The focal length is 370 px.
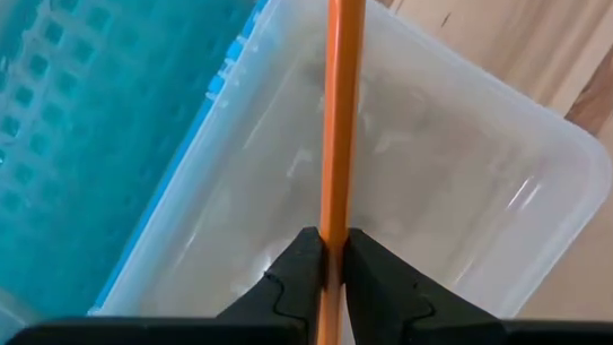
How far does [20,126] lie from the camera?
0.618ft

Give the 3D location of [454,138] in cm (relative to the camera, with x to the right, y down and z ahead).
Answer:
(6.8, -1.5, 16.8)

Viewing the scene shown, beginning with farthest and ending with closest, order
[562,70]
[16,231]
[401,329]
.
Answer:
[16,231] > [562,70] > [401,329]

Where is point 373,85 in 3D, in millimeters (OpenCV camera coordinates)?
(30, -40, 169)

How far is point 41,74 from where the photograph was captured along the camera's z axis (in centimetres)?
18.4

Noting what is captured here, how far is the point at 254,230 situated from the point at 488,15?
147mm

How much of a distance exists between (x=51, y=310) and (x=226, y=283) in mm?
100

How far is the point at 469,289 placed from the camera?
0.576ft

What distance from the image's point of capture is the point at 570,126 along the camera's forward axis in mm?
160

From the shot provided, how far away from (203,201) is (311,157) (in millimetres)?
58

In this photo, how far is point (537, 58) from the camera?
0.534ft

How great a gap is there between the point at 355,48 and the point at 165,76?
0.129 metres

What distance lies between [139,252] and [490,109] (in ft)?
0.604

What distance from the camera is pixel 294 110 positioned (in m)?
0.173

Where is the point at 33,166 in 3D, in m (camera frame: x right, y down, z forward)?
(-0.144, -0.003, 0.190)

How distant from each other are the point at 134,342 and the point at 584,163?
0.192 meters

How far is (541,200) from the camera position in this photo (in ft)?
0.545

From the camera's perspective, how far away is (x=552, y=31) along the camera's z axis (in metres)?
0.161

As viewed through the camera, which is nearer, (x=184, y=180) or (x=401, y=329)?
(x=401, y=329)

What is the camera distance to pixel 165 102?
18.0 cm

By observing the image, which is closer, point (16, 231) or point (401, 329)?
point (401, 329)

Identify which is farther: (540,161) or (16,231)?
(16,231)

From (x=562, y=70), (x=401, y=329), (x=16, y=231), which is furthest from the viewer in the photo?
(x=16, y=231)
